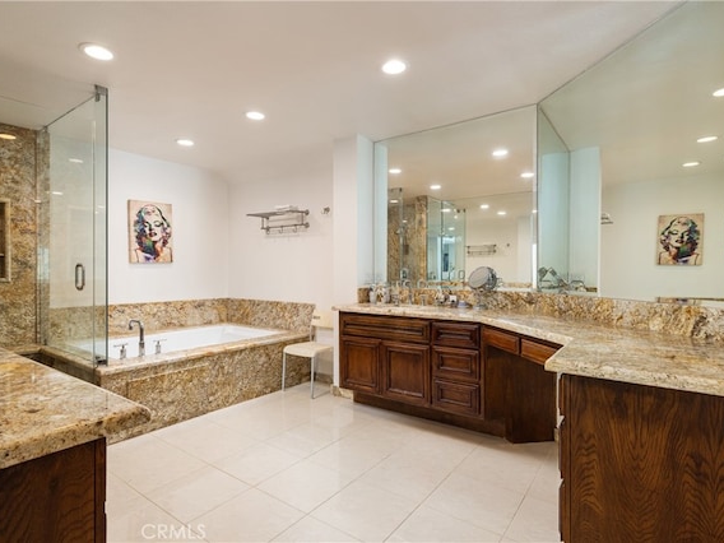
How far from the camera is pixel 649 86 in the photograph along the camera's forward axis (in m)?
2.15

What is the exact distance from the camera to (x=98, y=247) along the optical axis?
2.86 metres

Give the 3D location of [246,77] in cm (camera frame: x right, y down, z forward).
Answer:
(-76, -127, 244)

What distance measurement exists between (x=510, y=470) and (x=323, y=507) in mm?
1192

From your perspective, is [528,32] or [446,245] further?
[446,245]

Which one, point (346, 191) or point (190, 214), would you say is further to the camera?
point (190, 214)

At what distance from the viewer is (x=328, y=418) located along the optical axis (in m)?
3.15

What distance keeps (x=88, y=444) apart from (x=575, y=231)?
290 cm

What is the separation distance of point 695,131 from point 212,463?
10.8ft

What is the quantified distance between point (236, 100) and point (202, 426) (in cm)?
253

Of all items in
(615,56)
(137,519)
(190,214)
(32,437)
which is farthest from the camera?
(190,214)

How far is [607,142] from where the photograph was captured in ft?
7.90

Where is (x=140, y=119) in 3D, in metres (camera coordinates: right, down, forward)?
(-1.88, -1.29, 3.13)

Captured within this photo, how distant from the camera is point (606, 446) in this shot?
1232 millimetres

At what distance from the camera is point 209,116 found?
10.2ft

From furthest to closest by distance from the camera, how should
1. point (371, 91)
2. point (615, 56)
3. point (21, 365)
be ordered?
point (371, 91)
point (615, 56)
point (21, 365)

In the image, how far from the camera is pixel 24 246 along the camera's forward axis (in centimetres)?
331

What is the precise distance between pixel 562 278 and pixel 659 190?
0.85m

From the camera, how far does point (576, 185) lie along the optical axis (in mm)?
2662

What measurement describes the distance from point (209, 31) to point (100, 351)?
7.75ft

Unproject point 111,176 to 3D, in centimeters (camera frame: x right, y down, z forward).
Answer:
(-267, -101, 392)

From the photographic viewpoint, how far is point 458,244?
3493mm
